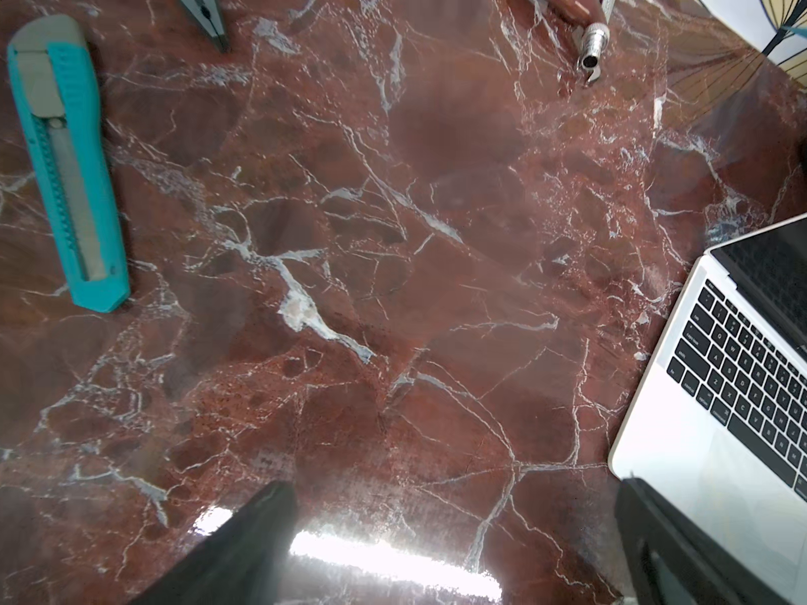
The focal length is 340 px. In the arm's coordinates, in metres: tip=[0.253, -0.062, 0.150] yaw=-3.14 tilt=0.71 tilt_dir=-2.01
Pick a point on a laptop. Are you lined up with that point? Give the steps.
Laptop: pixel (793, 372)
Going straight down, the gripper lands at: (382, 415)
Offset right in the image ≈ 0.399 m
Offset up in the image ≈ 0.019 m
Image right, in the arm's axes = (cos(yaw), sin(yaw)) = (cos(-3.14), sin(-3.14)) = (-1.000, -0.002)
Image up, in the arm's axes = (-sin(yaw), cos(yaw)) = (0.002, -1.000)
Move = offset right · image right + offset up · image up = 0.399 · (-1.000, -0.002) + 0.019 · (0.002, -1.000) = (-0.399, -0.020) m
New position = tip + move = (0.253, -0.062) + (-0.399, -0.020) = (-0.146, -0.082) m
Distance to move = √((-0.399)² + (-0.020)²) = 0.400 m
Lined up (within 0.02 m)? 0.400 ≥ 0.02, so no
